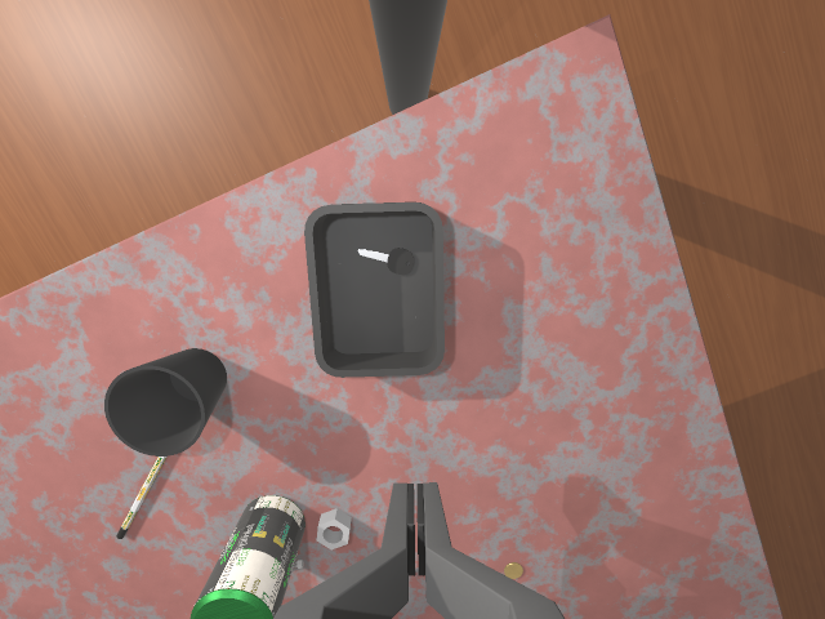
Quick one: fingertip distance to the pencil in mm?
446
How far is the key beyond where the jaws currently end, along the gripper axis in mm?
287
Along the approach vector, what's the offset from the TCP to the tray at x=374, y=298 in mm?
290
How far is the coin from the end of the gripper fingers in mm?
437
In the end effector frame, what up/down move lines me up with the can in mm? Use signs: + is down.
209
